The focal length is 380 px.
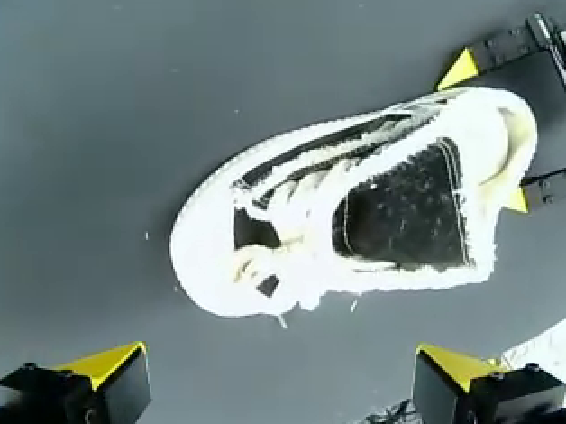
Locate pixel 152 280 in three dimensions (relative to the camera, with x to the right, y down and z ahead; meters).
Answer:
(-0.096, 0.050, 0.265)

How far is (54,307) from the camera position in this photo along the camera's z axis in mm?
261

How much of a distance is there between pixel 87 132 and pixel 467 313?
339 mm

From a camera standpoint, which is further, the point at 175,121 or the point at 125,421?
the point at 175,121

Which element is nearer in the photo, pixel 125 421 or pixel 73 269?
pixel 125 421

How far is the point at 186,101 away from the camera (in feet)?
0.806

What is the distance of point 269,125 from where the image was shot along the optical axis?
0.254 m

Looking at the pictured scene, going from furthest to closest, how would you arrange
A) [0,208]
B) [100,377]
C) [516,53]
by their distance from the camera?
[0,208], [516,53], [100,377]

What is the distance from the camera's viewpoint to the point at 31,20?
0.720ft

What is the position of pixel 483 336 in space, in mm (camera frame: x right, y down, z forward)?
(187, 116, 307)

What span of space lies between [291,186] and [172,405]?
222 mm

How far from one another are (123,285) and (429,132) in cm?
23.0

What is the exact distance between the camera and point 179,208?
25.9 centimetres

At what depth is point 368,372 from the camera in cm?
29.9

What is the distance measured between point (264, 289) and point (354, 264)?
0.059m

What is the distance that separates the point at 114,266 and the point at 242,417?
0.168 meters

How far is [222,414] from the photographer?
29.3 cm

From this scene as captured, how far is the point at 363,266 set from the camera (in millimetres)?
180

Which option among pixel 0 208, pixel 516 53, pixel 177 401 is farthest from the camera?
pixel 177 401

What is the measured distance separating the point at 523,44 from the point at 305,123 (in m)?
0.168

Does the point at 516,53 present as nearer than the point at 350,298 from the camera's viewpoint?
Yes

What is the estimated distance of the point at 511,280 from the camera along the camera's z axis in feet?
0.981

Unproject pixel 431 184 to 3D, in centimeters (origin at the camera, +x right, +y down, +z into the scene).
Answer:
(6.7, -1.2, 16.2)
